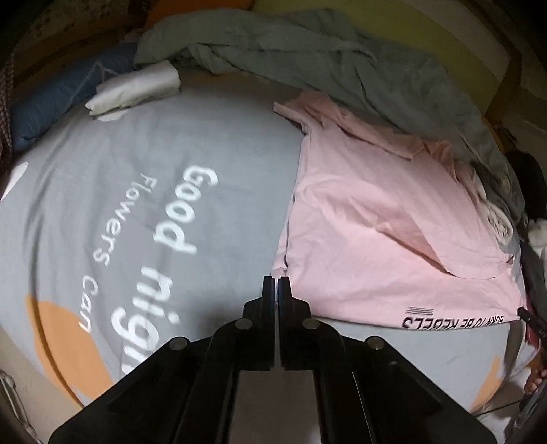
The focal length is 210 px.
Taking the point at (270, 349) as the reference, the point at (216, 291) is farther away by 7 cm.
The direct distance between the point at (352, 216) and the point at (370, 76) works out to 48 cm.
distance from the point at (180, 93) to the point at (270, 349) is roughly 42 cm
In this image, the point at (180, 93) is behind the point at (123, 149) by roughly 11 cm.
